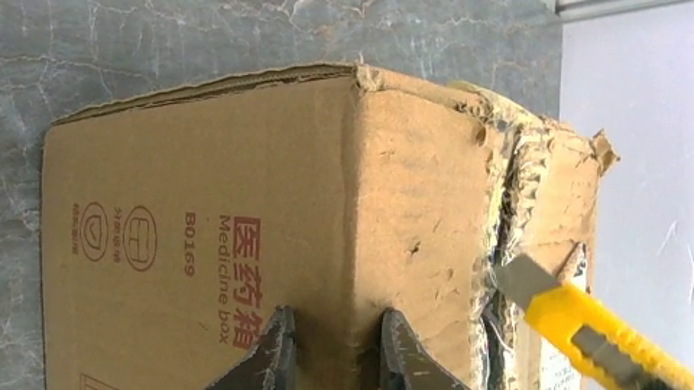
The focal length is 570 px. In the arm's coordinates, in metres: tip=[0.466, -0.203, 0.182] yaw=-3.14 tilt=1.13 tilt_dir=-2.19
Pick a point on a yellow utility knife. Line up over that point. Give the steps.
Yellow utility knife: at (607, 351)
Going straight down, the gripper lands at: (52, 287)
Offset right in the picture ~ 0.084 m
Offset up in the picture ~ -0.016 m
Picture right, in the arm's axes = (cos(yaw), sin(yaw)) = (cos(-3.14), sin(-3.14)) = (-1.000, -0.002)
Picture up, in the arm's axes = (-sin(yaw), cos(yaw)) = (0.002, -1.000)
Move = offset right * picture right + offset up * picture up = 0.084 * (-1.000, -0.002) + (-0.016) * (0.002, -1.000) = (-0.084, 0.016) m
New position = tip + move = (0.466, -0.203) + (-0.084, 0.016) = (0.382, -0.187) m
Length of the move = sqrt((-0.084)**2 + 0.016**2) = 0.086 m
Lined up already (within 0.02 m)? 0.086 >= 0.02, so no
